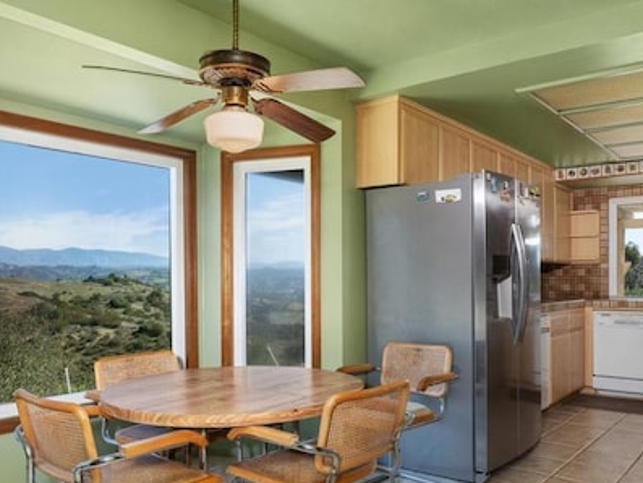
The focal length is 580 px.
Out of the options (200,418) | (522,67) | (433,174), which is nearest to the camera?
(200,418)

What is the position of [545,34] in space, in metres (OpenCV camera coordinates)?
(1.12, -1.03, 2.90)

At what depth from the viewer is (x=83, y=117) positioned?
3559mm

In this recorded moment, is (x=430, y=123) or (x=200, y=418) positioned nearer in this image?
(x=200, y=418)

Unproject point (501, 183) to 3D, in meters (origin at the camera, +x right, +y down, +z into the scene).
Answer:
(1.08, -0.34, 3.41)

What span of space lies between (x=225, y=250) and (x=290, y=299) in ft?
1.90

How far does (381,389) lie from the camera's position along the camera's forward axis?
6.63 ft

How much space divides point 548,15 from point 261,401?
2228mm

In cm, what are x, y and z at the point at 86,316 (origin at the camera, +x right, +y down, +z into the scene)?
(-146, 48, 367)

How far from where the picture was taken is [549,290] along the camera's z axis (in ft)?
21.5

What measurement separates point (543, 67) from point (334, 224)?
58.3 inches

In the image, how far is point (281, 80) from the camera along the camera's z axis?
2278 millimetres

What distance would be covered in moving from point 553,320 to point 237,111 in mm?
3725

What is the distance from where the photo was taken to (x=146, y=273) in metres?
3.97

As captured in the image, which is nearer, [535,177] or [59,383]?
[59,383]

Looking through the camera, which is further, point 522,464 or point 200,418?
point 522,464

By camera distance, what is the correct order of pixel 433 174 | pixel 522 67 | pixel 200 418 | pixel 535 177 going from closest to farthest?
pixel 200 418
pixel 522 67
pixel 433 174
pixel 535 177

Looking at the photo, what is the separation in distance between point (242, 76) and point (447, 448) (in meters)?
2.37

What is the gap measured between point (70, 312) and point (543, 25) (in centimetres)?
312

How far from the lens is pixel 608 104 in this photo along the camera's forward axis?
3722 millimetres

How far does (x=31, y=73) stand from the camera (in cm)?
292

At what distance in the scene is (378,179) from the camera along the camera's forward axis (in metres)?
3.63

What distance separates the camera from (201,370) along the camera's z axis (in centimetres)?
303
